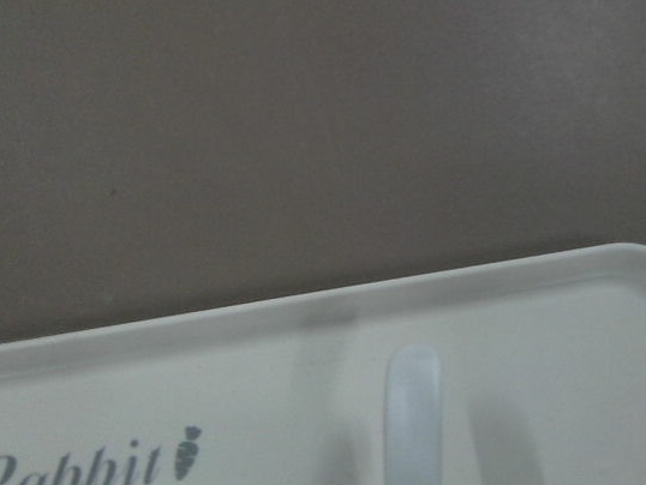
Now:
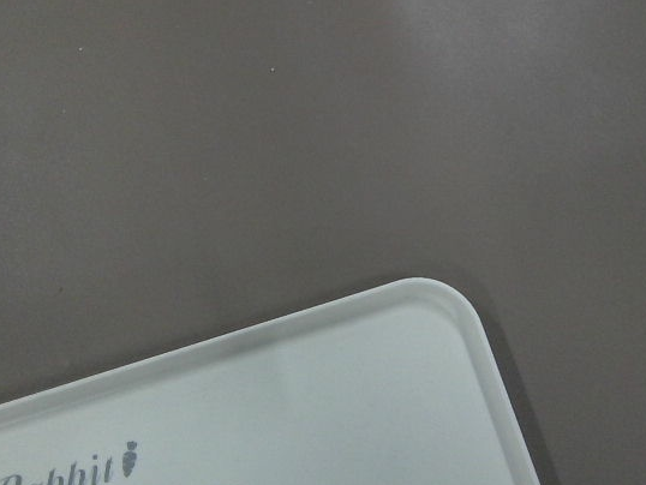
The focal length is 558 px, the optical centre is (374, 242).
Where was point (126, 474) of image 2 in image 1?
[179, 476]
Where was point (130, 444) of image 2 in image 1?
[190, 431]
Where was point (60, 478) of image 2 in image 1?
[76, 469]
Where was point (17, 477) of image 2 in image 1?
[9, 459]
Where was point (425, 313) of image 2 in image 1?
[629, 299]
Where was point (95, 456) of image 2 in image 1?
[135, 443]
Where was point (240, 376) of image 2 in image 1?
[363, 351]
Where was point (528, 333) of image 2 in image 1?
out of view
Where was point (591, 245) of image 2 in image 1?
out of view
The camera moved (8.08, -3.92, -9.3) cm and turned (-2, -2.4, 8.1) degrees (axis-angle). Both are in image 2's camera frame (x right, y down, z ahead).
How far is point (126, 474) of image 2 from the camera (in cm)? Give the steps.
Match in image 1: (179, 476)
Lens distortion: small
With the camera's turn undone = (179, 476) rotated by (2, 2.4, -8.1) degrees = (240, 473)
Shift in x = 240 - 126 = 114 px
Pixels from centre = 240 - 374 = -134 px
Depth = (focal length * move right - pixels from centre * move ahead) / shift = (558 * 8.08 - (-134) * (-9.3)) / 114 = (4508.64 - 1246.2) / 114 = 3262.44 / 114 = 28.6 cm
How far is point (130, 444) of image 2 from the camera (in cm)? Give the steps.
Match in image 1: (190, 431)
Lens distortion: small
With the camera's turn undone = (190, 431) rotated by (2, 2.4, -8.1) degrees = (244, 429)
Shift in x = 244 - 130 = 114 px
Pixels from centre = 244 - 374 = -130 px
Depth = (focal length * move right - pixels from centre * move ahead) / shift = (558 * 8.08 - (-130) * (-9.3)) / 114 = (4508.64 - 1209) / 114 = 3299.64 / 114 = 28.9 cm
